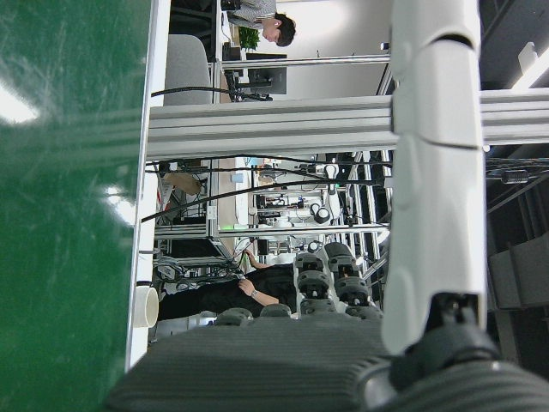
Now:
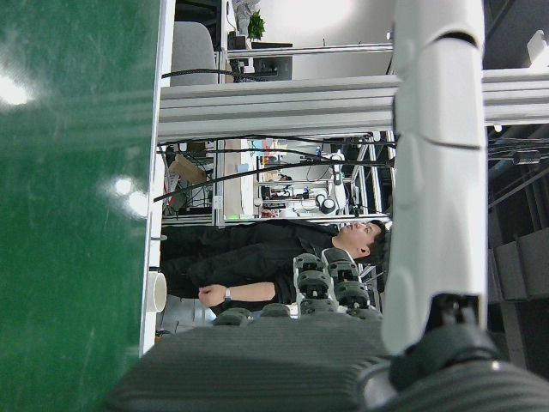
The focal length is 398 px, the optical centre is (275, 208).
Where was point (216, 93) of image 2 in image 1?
[210, 113]
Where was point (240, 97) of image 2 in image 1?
[234, 117]
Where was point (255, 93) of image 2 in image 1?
[248, 114]
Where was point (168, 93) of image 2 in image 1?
[161, 113]
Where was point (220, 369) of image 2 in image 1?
on the gripper
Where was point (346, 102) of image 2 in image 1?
[338, 122]
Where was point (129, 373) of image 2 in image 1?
on the gripper
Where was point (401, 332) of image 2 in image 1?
on the gripper
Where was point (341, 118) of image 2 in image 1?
[333, 138]
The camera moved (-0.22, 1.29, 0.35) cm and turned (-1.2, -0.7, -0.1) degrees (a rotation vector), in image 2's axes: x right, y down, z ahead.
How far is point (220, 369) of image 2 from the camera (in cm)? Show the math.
Same point in image 1: it moves with the camera, so can't triangulate
Estimated depth ≈ 8.1 cm
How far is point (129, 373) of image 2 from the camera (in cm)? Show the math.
Same point in image 1: it moves with the camera, so can't triangulate
Estimated depth ≈ 8.2 cm
